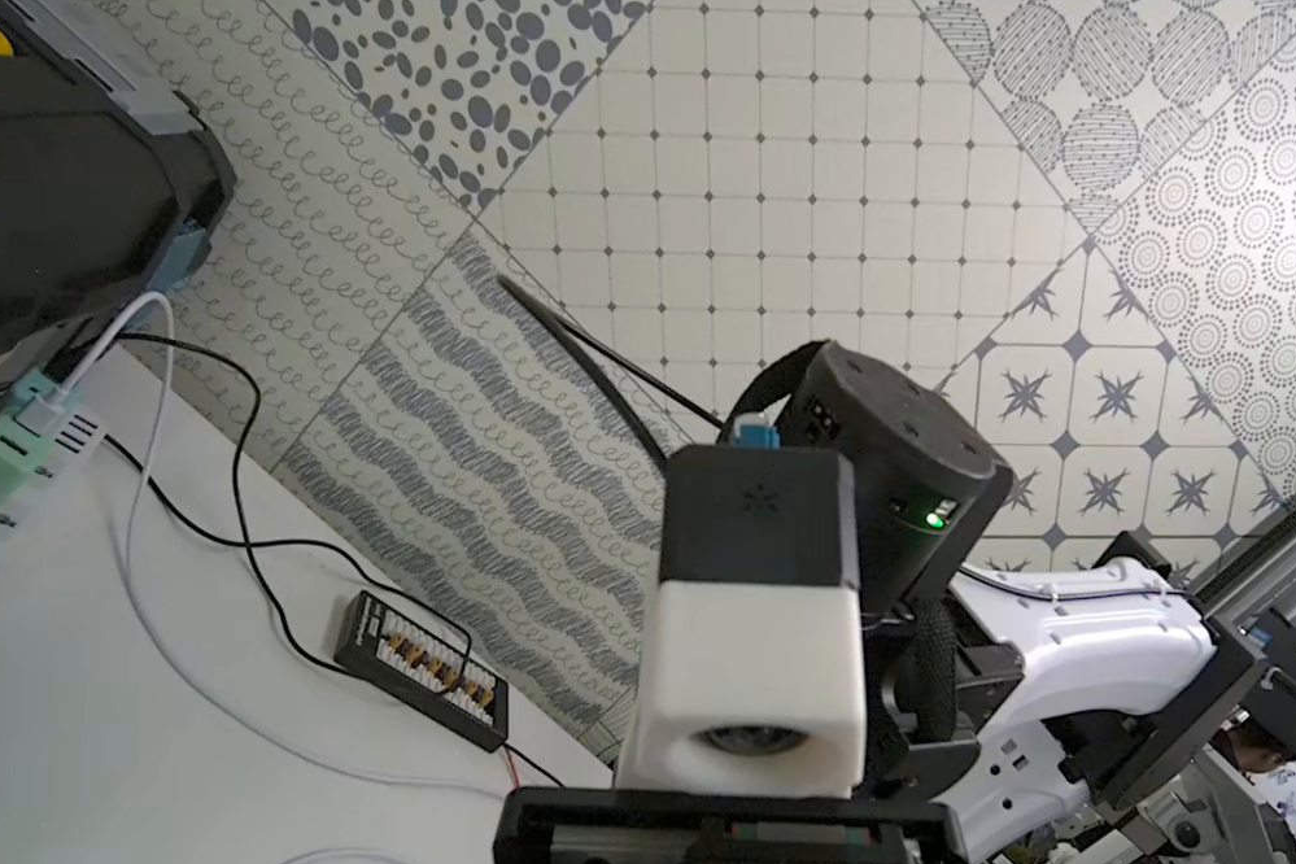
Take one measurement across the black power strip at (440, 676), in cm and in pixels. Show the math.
Physical size ≈ 13.8 cm
Opposite edges: (347, 625), (506, 713)
Apparent size = √((506 - 347)² + (713 - 625)²) = 182 px
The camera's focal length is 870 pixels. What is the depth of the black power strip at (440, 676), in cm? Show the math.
Distance = focal length · physical size / apparent size = 870 · 13.8 / 182 = 66.0 cm
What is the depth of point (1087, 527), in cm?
80.6
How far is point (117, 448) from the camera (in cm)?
59.5
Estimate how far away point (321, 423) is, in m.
0.74
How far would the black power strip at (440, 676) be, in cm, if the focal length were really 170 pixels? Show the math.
Distance = focal length · physical size / apparent size = 170 · 13.8 / 182 = 12.9 cm
